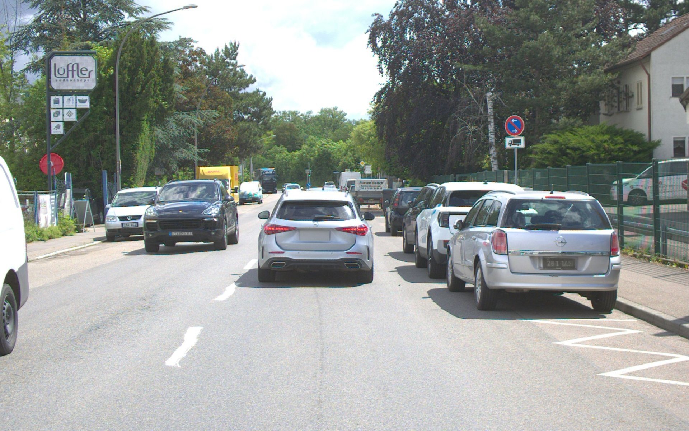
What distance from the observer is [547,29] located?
59569 mm

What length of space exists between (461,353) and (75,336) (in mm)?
3946

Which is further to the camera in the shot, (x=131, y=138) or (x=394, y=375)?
(x=131, y=138)

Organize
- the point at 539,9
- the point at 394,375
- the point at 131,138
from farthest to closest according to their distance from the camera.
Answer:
the point at 539,9
the point at 131,138
the point at 394,375

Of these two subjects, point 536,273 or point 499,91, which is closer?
point 536,273

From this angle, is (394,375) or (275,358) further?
(275,358)

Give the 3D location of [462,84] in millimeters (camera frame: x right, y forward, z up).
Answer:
(6185, 63467, 6487)

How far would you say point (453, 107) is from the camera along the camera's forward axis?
6317cm

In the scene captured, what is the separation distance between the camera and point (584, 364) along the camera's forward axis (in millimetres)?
10848

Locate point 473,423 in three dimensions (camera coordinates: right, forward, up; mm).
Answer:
(867, 8146, -1398)

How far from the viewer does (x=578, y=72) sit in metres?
61.1

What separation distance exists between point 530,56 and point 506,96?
2207 mm

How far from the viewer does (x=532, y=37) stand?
59.9 m

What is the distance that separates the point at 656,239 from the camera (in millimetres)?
22230

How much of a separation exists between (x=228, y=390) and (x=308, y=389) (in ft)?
2.04

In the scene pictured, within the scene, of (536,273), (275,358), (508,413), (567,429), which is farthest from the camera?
(536,273)

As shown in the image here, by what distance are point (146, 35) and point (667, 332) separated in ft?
149

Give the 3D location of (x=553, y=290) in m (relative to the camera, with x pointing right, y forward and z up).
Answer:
(2.48, 14.44, -0.92)

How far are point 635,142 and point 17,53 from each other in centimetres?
3146

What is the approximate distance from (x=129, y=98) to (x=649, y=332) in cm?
4147

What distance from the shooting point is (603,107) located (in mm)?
59890

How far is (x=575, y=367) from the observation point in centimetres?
1065

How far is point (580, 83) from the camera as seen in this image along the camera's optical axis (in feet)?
192
